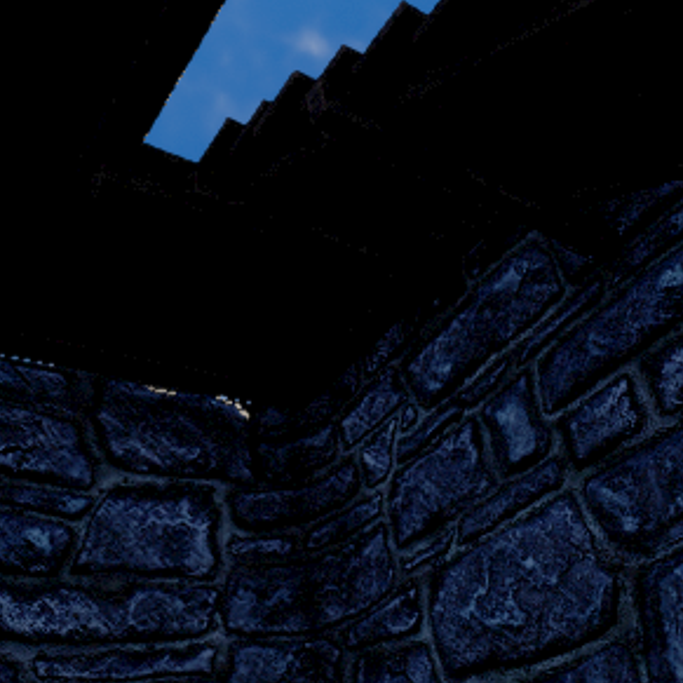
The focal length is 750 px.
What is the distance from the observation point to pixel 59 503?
4.62 metres

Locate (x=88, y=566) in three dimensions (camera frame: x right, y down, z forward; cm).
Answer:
(-136, 125, 450)

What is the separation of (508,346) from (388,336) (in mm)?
1186

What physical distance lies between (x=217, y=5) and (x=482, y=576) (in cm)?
296

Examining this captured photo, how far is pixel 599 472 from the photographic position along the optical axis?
11.1ft

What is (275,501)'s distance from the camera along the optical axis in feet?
17.5

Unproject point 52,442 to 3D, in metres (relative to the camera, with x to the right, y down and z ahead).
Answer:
(-1.67, 0.59, 4.81)

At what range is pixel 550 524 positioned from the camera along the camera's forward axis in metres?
3.57

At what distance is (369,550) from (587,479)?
1.76 metres

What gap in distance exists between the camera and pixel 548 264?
397 cm

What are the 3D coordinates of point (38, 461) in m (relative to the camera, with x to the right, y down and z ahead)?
(-1.70, 0.68, 4.70)

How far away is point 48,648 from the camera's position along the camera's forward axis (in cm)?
417

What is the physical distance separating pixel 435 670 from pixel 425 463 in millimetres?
1109

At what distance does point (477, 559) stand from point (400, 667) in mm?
840

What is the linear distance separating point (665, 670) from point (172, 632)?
2769mm

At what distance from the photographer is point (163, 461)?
5.13 metres

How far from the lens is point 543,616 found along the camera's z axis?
3.49m

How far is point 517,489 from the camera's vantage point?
12.5 ft
